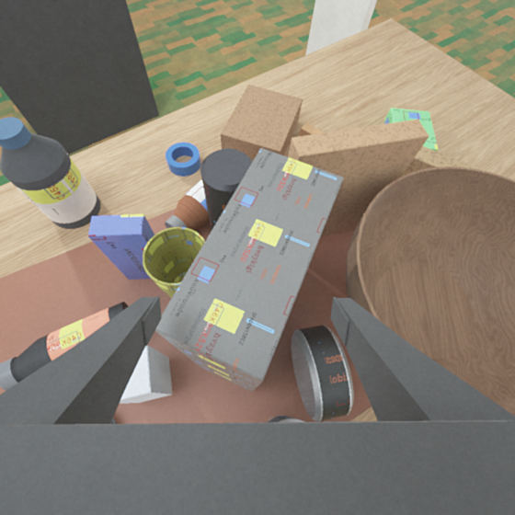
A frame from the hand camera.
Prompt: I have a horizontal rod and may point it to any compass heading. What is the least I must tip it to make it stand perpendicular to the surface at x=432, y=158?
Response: 90 degrees

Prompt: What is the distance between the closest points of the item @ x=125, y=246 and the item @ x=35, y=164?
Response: 0.09 m

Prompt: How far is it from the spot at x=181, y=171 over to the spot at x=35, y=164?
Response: 0.18 m

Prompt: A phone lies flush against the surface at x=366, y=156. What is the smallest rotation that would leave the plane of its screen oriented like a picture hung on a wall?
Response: 0 degrees

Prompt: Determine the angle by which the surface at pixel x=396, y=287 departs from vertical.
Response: 90 degrees

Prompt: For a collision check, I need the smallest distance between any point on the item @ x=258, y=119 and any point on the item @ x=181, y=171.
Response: 0.03 m

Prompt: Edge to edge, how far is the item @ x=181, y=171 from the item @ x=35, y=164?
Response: 0.11 m

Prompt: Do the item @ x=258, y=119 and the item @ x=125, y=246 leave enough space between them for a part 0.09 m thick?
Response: yes

